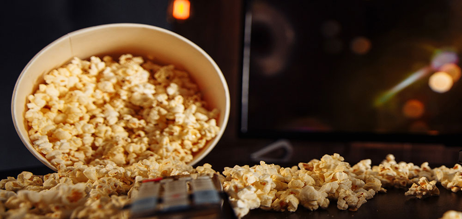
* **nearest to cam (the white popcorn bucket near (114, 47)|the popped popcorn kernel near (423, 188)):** the popped popcorn kernel
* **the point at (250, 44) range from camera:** 20.7 inches
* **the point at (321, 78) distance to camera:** 19.6 inches
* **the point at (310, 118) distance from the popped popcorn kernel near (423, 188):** 9.2 inches
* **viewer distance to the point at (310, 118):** 20.0 inches
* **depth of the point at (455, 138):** 18.0 inches
